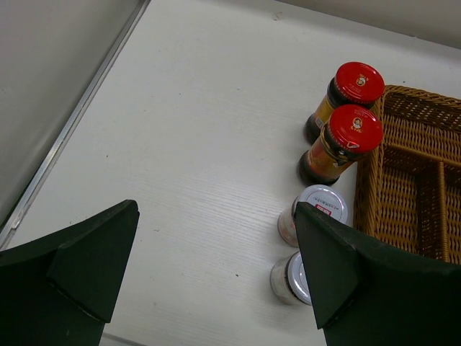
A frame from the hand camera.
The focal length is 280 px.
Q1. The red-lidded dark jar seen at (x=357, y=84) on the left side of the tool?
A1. No.

